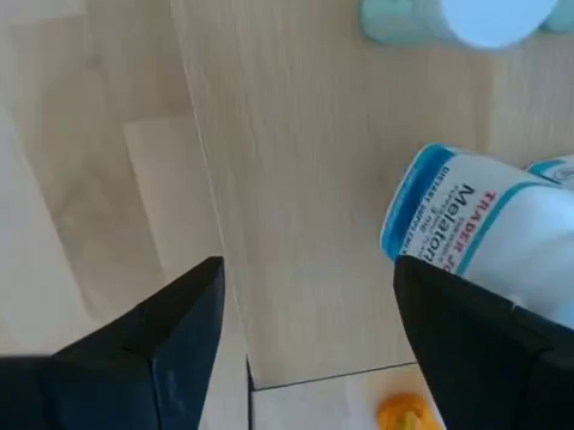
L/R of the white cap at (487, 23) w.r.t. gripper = right
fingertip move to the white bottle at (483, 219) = 53 millimetres right; 13 millimetres up; 12 millimetres forward
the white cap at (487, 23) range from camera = 81 millimetres
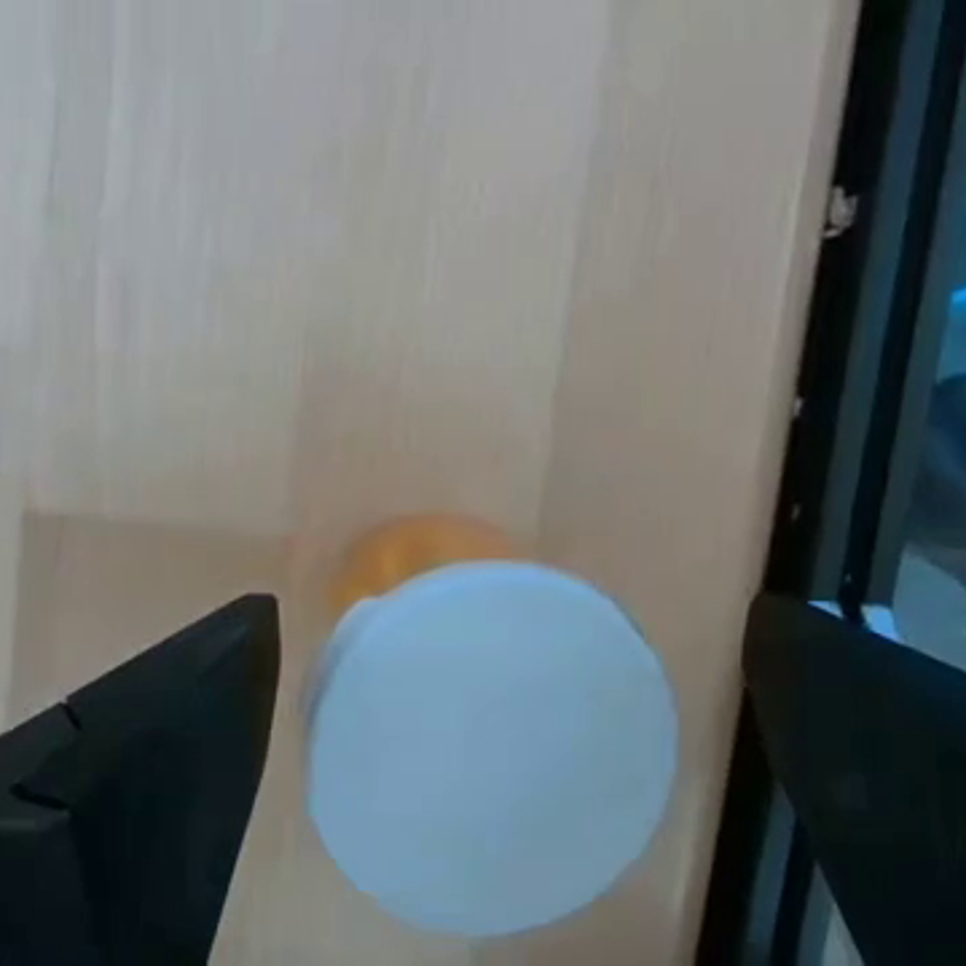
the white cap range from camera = 98 millimetres
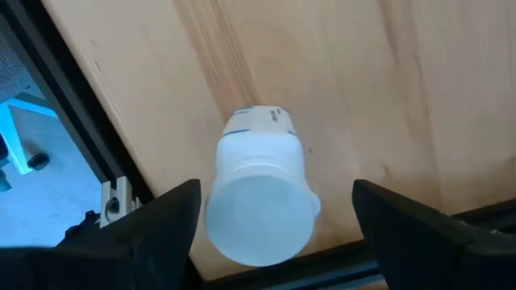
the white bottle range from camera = 87 millimetres
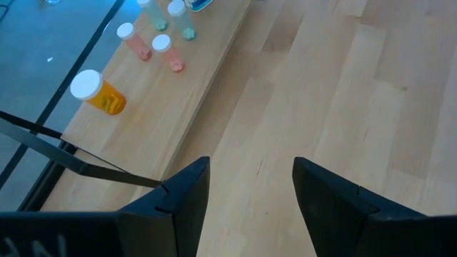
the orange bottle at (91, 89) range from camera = 311 millimetres
